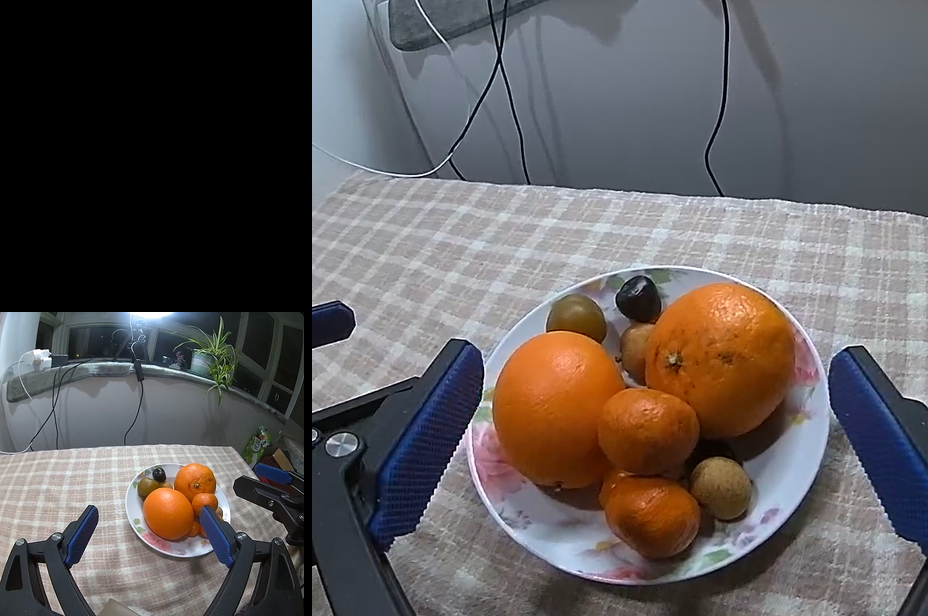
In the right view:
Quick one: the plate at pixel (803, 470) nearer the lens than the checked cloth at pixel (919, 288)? Yes
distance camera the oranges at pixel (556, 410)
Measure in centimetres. 19cm
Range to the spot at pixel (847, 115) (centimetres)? 40cm
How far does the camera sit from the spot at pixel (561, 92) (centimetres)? 50cm
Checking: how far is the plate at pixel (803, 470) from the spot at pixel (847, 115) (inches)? 14in
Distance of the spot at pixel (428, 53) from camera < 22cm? No
